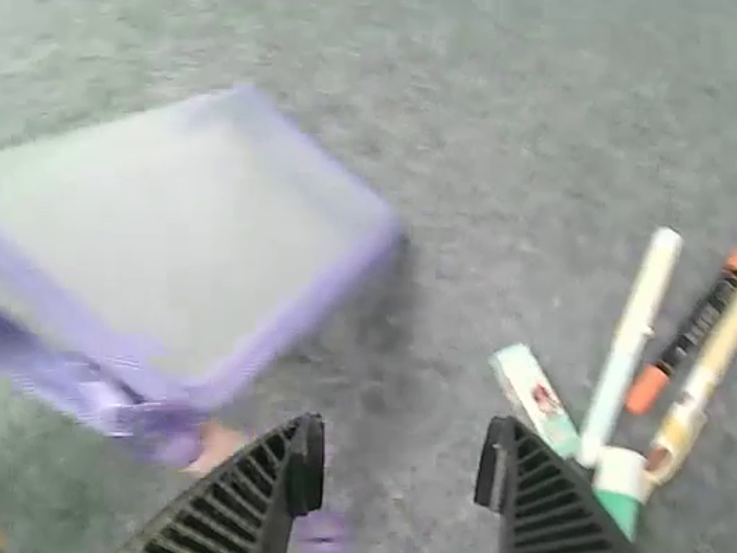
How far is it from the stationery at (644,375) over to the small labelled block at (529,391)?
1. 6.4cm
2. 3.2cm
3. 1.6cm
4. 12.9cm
1

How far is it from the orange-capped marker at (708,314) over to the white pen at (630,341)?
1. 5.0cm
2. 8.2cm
1

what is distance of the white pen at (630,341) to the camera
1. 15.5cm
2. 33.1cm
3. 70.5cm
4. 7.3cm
2

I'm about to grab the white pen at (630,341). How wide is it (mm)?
16mm

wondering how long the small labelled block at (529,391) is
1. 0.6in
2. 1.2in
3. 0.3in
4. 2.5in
4

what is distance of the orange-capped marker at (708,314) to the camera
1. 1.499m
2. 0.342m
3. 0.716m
2

